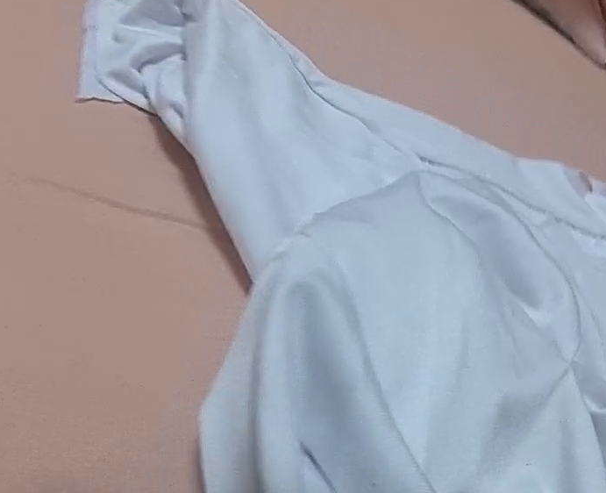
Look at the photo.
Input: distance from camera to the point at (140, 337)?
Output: Approximately 13.7 centimetres
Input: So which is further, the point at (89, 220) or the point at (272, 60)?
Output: The point at (272, 60)
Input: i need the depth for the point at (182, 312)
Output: Approximately 14.7 centimetres
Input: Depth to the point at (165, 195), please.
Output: Approximately 16.9 centimetres
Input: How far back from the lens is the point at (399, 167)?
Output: Approximately 21.6 centimetres
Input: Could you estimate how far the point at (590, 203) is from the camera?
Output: Approximately 28.2 centimetres
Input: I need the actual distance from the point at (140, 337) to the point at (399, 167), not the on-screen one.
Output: Approximately 12.5 centimetres
